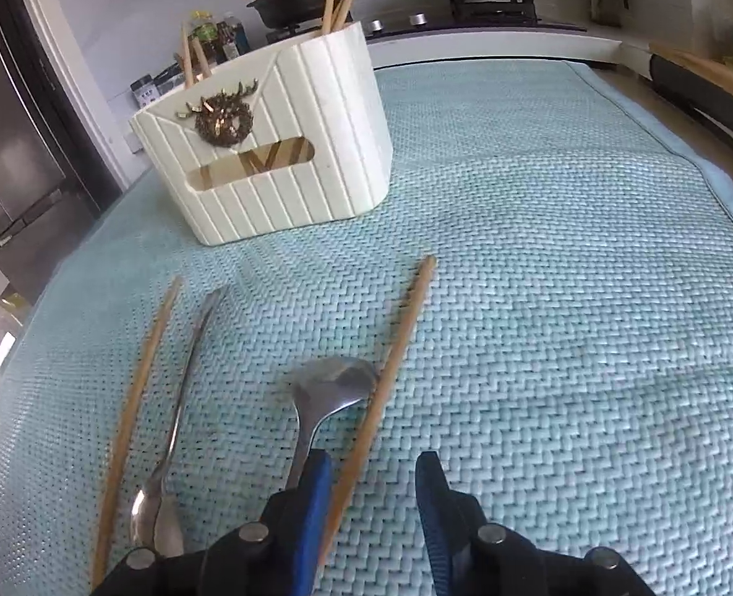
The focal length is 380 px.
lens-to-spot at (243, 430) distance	157mm
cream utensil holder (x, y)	(266, 155)
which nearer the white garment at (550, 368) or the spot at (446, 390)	Not found
